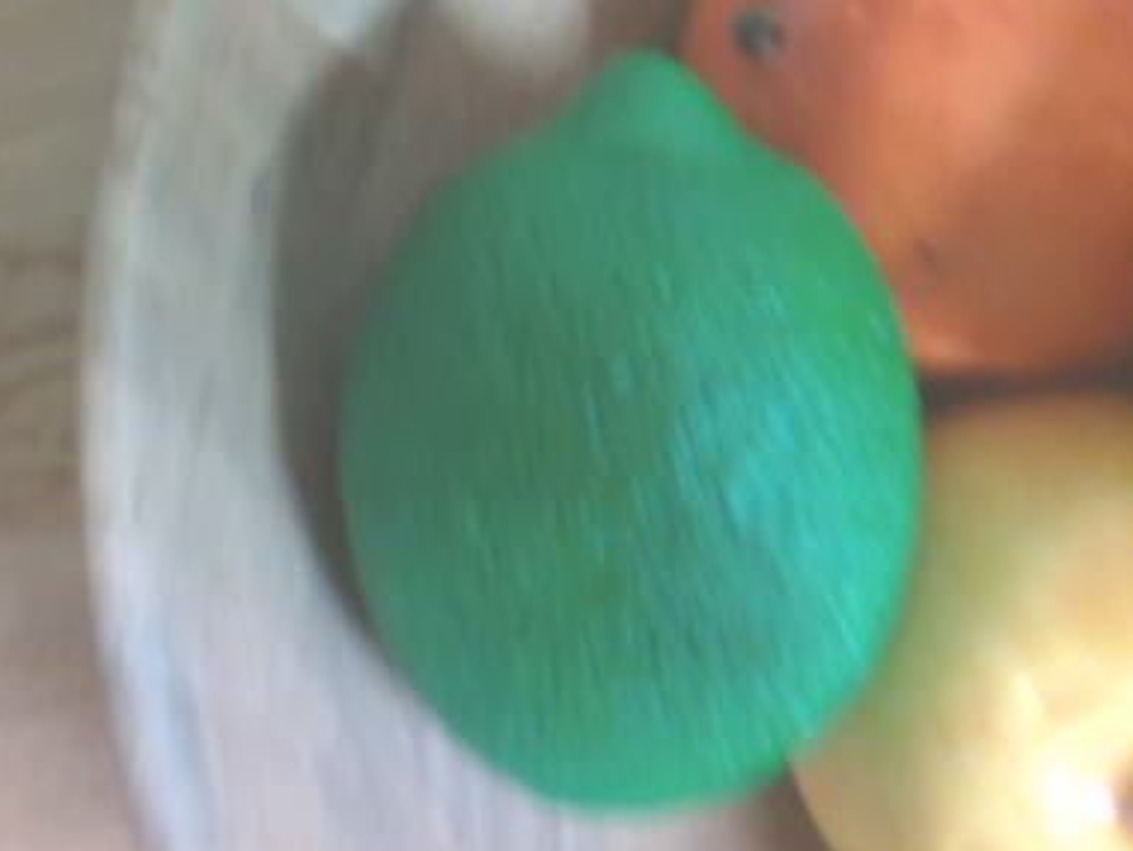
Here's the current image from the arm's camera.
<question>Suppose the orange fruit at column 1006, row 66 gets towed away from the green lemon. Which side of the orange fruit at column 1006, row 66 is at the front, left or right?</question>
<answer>Right</answer>
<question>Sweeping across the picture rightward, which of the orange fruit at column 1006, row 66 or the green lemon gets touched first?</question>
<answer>The green lemon</answer>
